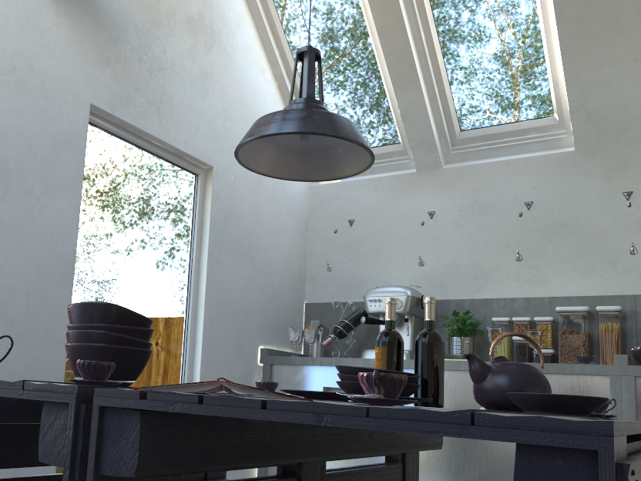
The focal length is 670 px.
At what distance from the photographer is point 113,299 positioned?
3303mm

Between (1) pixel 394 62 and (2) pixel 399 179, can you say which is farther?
(2) pixel 399 179

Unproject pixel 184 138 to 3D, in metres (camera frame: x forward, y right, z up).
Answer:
(3.81, -0.77, 0.58)

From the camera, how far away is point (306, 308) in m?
4.86

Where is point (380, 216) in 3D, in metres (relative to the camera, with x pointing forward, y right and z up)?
(4.76, 0.41, 0.16)

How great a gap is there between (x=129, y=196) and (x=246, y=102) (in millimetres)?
1247

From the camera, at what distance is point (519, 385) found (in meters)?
1.84

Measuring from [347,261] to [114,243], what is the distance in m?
1.91

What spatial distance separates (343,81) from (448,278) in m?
1.50

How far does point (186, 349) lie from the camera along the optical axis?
3.77 metres

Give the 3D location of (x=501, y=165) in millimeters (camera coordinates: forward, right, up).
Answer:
(4439, 1134, 465)

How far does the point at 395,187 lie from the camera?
4752mm

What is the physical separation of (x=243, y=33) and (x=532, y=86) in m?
1.82

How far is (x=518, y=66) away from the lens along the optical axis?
426cm

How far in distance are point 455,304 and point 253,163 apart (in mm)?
2482

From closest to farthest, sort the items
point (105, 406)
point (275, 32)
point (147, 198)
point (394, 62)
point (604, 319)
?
point (105, 406) → point (147, 198) → point (604, 319) → point (394, 62) → point (275, 32)

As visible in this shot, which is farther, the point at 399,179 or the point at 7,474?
the point at 399,179

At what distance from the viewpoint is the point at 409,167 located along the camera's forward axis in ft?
15.8

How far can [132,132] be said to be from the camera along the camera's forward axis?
11.5 feet

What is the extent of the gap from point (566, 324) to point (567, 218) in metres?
0.66

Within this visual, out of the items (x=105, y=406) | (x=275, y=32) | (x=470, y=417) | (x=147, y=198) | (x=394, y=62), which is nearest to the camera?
(x=470, y=417)

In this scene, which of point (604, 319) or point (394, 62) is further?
point (394, 62)

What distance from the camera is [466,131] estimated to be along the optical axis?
460 cm
